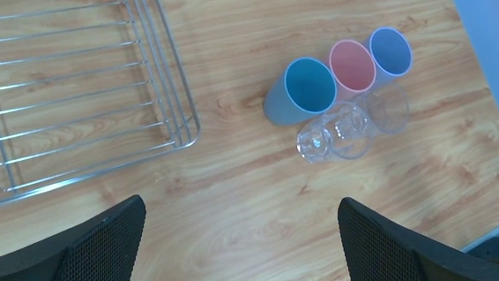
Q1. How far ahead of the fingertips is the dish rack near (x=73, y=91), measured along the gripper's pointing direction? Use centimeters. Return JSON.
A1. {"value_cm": 27.8}

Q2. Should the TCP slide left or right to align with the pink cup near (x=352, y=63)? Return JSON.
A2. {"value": "right"}

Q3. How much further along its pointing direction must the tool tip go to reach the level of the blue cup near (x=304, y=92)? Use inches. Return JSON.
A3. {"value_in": 12.7}

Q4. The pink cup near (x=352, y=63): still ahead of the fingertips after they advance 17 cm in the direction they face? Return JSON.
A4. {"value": true}

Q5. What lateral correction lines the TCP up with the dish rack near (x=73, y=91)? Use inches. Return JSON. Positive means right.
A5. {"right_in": -8.9}

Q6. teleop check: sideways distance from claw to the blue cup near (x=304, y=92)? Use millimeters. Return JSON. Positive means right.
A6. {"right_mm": 91}

